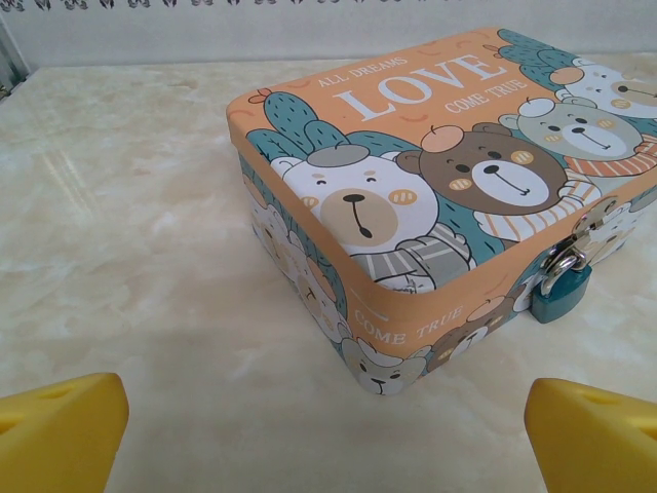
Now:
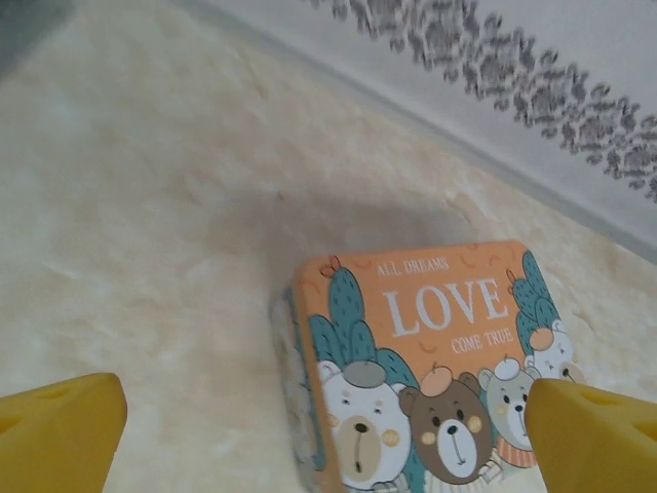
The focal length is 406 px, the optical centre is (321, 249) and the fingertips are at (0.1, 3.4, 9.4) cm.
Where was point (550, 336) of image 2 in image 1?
[577, 71]
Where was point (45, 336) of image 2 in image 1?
[2, 328]
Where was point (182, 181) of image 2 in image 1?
[128, 164]
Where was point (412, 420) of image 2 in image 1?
[425, 175]
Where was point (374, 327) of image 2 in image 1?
[334, 120]
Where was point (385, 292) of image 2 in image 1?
[336, 94]
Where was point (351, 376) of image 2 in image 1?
[319, 161]
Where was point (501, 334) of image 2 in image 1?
[508, 85]
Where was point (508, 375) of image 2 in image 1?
[541, 111]
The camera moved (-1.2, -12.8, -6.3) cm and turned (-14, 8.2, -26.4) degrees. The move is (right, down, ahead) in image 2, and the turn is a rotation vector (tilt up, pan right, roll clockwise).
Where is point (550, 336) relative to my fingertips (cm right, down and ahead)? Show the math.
In image 1: (577, 71)
Lens distortion: small
Corrected for the turn = (577, 71) rotated by (14, -8.2, 26.4) degrees = (598, 94)
Shift in y = 94 - 336 = -242 px
Pixels from centre = 94 - 249 = -155 px
Depth = (focal length * move down - pixels from centre * move ahead) / shift = (406 * (-12.8) - (-155) * (-6.3)) / (-242) = (-5196.8 - 976.5) / (-242) = -6173.3 / (-242) = 25.5 cm
Right of the camera ≈ 14.6 cm
Down from the camera ≈ 5.5 cm
From the fingertips = (right, down, depth) - fingertips = (14.6, 5.5, 25.5) - (0.1, 3.4, 9.4) = (14.5, 2.1, 16.1) cm
Is that point where the fingertips would close? no
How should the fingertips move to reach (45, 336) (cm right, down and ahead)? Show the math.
In image 1: (2, 328)
Lens distortion: small
Corrected for the turn = (2, 328) rotated by (14, -8.2, 26.4) degrees = (-93, 45)
Shift in y = 45 - 336 = -291 px
Pixels from centre = 45 - 249 = -204 px
Depth = (focal length * move down - pixels from centre * move ahead) / shift = (406 * (-12.8) - (-204) * (-6.3)) / (-291) = (-5196.8 - 1285.2) / (-291) = -6482 / (-291) = 22.3 cm
Right of the camera ≈ -15.4 cm
Down from the camera ≈ 4.8 cm
From the fingertips = (right, down, depth) - fingertips = (-15.4, 4.8, 22.3) - (0.1, 3.4, 9.4) = (-15.5, 1.4, 12.9) cm
Is that point where the fingertips would close? no
